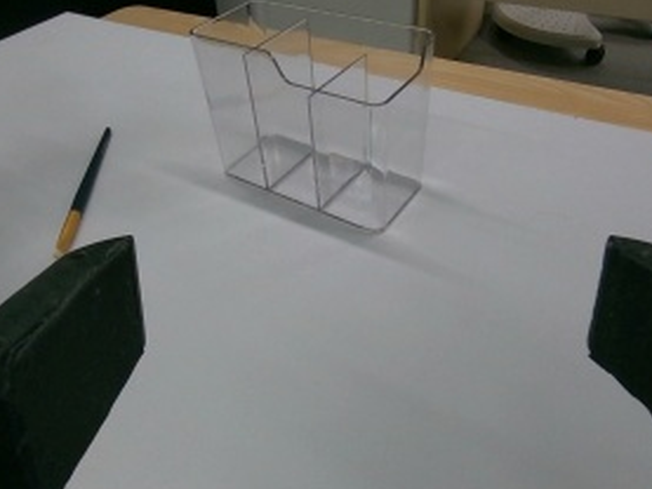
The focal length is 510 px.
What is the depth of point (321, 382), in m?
0.23
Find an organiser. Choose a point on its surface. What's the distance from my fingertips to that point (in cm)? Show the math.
Where the fingertips would meet: pixel (359, 255), depth ≈ 11.2 cm
Organiser: pixel (351, 116), depth ≈ 25.7 cm
Ahead = object depth - fingertip depth = 25.7 - 11.2 = 14.5 cm
Right of the fingertips ≈ 0.8 cm
Down from the fingertips ≈ -6.1 cm
Total distance = √(ahead² + right² + down²) = √(14.5² + 0.8² + (-6.1)²) = 15.8 cm
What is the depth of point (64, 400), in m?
0.07
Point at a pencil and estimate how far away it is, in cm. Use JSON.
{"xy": [83, 196], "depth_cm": 34.3}
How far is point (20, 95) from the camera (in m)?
0.48
